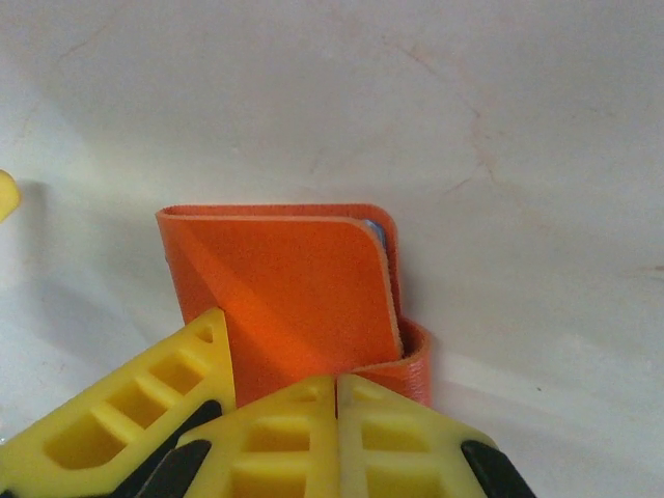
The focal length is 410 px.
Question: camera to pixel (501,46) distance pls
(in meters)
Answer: roughly 0.08 meters

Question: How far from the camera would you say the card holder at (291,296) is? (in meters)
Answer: roughly 0.11 meters

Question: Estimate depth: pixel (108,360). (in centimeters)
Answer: roughly 18 centimeters

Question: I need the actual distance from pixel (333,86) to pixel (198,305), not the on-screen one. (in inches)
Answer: roughly 3 inches

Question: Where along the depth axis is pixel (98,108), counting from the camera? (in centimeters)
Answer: roughly 13 centimeters

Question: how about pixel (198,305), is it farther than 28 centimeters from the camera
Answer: no

